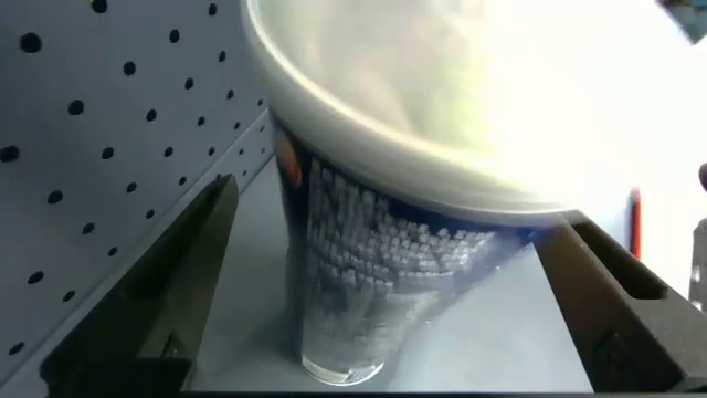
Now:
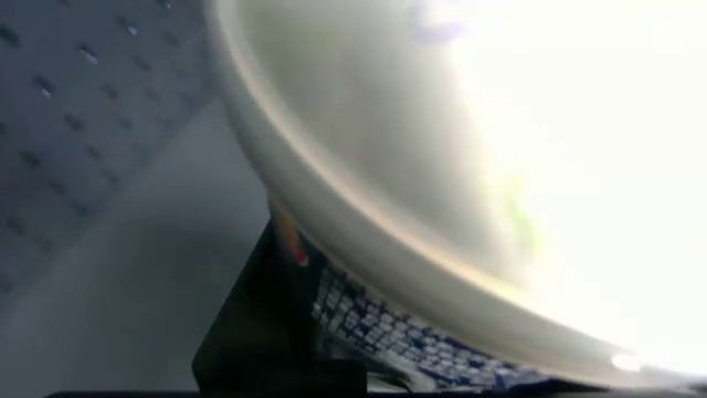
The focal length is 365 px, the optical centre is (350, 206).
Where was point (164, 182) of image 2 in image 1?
[245, 234]
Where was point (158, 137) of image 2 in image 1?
[239, 192]
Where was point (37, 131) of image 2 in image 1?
[153, 193]
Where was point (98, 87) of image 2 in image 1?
[200, 152]
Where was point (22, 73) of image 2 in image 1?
[152, 147]
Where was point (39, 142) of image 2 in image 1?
[153, 203]
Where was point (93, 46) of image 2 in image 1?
[201, 119]
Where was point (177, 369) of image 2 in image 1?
out of view
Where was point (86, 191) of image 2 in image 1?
hidden
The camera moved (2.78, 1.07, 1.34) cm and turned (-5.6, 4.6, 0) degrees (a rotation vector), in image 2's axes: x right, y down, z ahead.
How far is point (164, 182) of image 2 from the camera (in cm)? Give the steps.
In image 1: (245, 234)
Lens distortion: small
With the camera's turn undone = (245, 234) rotated by (5.6, -4.6, 0) degrees = (213, 199)
Parallax in x = 213 - 164 = 49 px
Pixels from centre = 213 - 350 = -137 px
Depth = (focal length * move right - pixels from centre * move ahead) / parallax = (365 * 2.78 - (-137) * 1.34) / 49 = (1014.7 - (-183.58)) / 49 = 1198.28 / 49 = 24.5 cm
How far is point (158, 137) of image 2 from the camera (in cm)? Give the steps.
In image 1: (239, 192)
Lens distortion: small
With the camera's turn undone = (239, 192) rotated by (5.6, -4.6, 0) degrees = (205, 155)
Parallax in x = 205 - 158 = 47 px
Pixels from centre = 205 - 350 = -145 px
Depth = (focal length * move right - pixels from centre * move ahead) / parallax = (365 * 2.78 - (-145) * 1.34) / 47 = (1014.7 - (-194.3)) / 47 = 1209 / 47 = 25.7 cm
